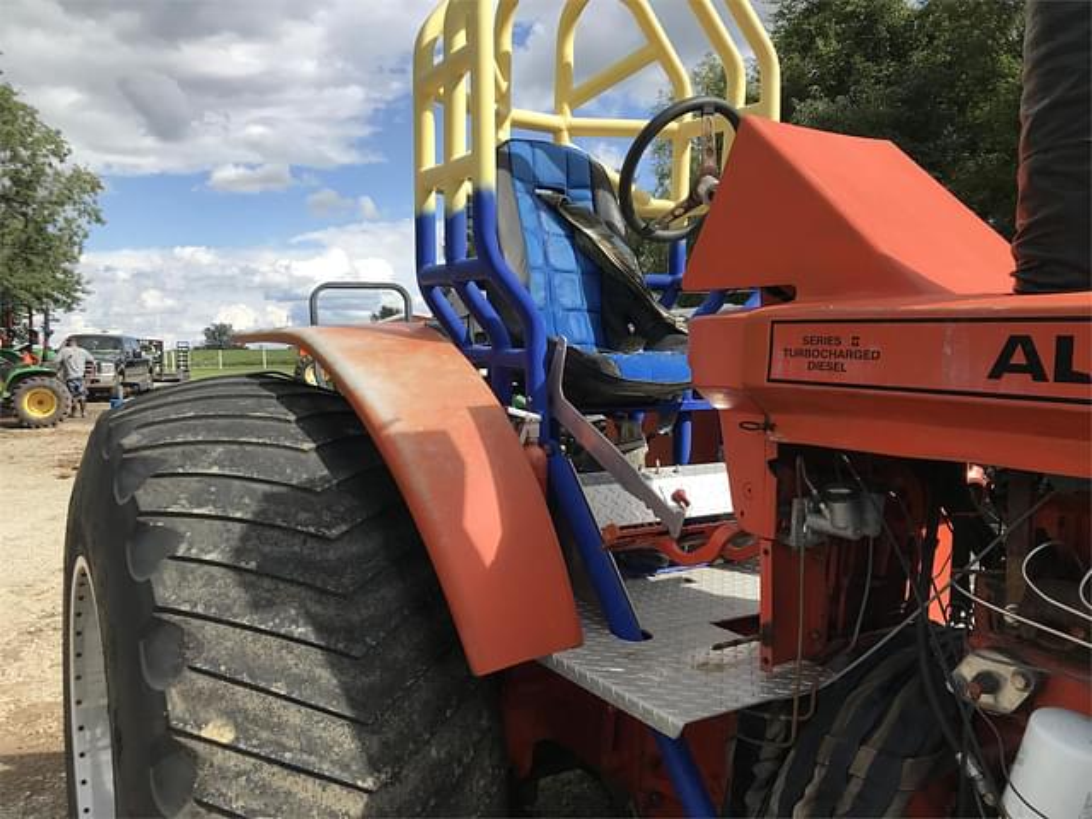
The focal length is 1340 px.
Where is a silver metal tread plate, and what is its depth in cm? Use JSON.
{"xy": [681, 652], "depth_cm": 262.0}
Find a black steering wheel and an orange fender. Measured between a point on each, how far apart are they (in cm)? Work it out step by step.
Black steering wheel: at (700, 178), depth ≈ 298.2 cm
Orange fender: at (458, 483), depth ≈ 254.0 cm
Gap in the image plane ≈ 83.2 cm
Depth gap = 298.2 - 254.0 = 44.2 cm
Straight-line distance = √(gap in the image plane² + depth gap²) = √(83.2² + 44.2²) = 94.2 cm
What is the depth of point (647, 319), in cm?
360.7
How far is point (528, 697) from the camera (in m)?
2.827
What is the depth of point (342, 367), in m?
2.762
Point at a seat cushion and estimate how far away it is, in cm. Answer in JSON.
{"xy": [572, 273], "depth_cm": 352.1}
